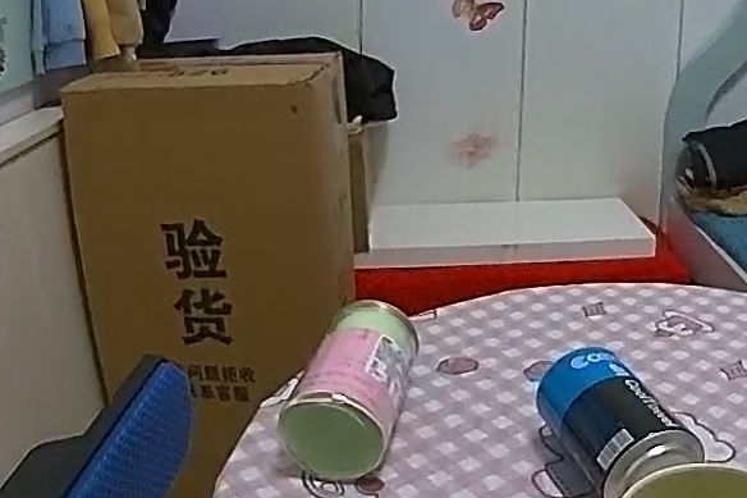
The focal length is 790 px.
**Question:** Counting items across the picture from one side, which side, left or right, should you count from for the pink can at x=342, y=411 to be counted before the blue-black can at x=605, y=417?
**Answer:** Left

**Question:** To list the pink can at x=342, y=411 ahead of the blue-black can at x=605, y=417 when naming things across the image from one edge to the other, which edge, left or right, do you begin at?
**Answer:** Left

